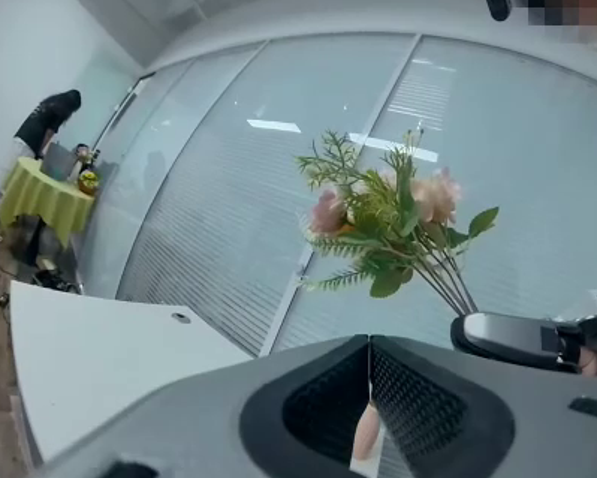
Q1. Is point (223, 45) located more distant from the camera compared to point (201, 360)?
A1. yes

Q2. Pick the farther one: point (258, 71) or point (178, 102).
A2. point (178, 102)

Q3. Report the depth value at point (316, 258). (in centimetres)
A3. 71.9

